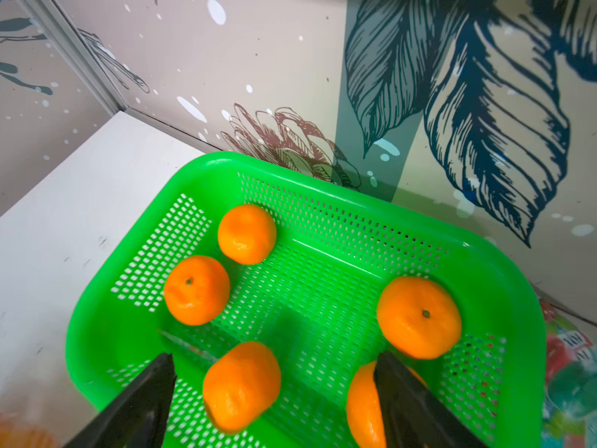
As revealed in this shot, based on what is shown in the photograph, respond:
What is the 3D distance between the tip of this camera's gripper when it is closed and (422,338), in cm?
19.8

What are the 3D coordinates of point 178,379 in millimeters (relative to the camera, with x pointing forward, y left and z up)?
(253, 127, -151)

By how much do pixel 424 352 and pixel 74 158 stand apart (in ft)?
2.18

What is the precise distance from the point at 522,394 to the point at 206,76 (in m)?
0.46

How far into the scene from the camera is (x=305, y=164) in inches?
15.09

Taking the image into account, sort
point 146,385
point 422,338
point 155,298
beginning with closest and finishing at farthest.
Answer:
point 146,385 → point 422,338 → point 155,298

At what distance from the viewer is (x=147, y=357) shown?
268 millimetres

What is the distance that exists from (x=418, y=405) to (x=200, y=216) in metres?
0.32

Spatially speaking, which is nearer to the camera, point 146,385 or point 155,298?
point 146,385

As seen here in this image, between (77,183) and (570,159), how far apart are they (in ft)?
2.21

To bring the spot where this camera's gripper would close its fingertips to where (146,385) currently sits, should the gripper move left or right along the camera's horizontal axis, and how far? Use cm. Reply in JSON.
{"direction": "left", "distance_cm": 3.8}

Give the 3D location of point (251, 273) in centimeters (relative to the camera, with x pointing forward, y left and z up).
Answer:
(33.4, 6.5, -6.2)

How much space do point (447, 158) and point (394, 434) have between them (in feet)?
0.81

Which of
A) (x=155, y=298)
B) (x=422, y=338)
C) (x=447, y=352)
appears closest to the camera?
(x=422, y=338)

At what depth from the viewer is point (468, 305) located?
25.6 centimetres

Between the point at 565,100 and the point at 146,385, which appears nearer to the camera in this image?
the point at 146,385

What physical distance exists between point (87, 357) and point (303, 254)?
0.25m

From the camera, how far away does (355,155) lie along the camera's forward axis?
323 mm

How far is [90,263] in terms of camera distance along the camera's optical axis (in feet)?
1.19

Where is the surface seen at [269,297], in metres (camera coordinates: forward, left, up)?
(0.318, 0.039, -0.087)

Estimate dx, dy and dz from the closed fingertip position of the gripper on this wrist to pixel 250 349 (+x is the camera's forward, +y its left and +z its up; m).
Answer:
(0.142, 0.038, -0.062)

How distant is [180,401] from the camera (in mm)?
227

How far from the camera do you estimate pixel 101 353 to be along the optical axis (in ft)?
0.76

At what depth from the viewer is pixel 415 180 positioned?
11.97 inches

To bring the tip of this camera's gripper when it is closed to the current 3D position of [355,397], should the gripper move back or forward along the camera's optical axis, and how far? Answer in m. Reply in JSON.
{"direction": "forward", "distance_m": 0.134}

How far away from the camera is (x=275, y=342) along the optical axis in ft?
0.97

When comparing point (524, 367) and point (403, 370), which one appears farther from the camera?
point (524, 367)
